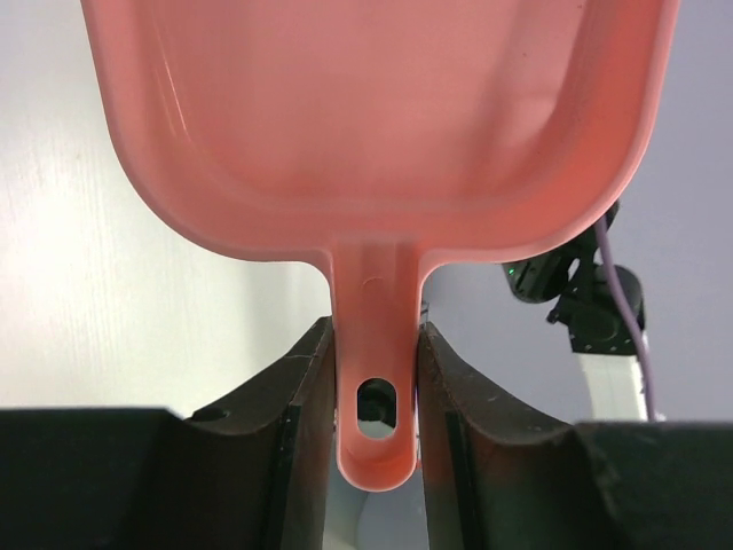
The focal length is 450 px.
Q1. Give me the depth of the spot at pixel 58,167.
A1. about 352 millimeters

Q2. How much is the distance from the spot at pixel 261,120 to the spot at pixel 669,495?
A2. about 135 millimeters

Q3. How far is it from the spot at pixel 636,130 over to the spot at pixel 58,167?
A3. about 400 millimeters

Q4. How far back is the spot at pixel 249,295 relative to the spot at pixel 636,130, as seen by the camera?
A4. about 432 millimeters

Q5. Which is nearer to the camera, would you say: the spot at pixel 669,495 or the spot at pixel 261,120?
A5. the spot at pixel 669,495

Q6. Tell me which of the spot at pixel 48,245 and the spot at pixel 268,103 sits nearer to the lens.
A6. the spot at pixel 268,103

